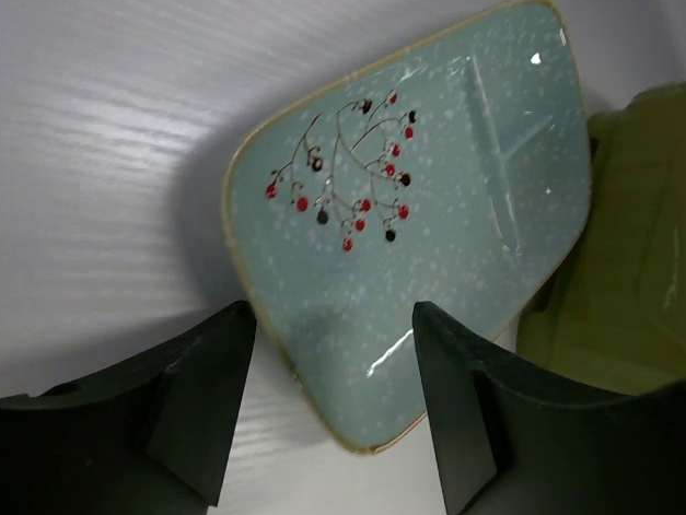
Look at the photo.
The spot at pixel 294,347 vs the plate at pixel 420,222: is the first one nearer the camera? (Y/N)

Y

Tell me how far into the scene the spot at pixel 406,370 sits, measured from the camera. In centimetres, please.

18.3 centimetres

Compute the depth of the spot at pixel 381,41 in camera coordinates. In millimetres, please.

174 millimetres

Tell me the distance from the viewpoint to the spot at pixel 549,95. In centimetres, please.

22.0 centimetres

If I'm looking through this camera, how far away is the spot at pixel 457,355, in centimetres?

9.3 centimetres

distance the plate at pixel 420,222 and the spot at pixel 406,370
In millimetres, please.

64 millimetres

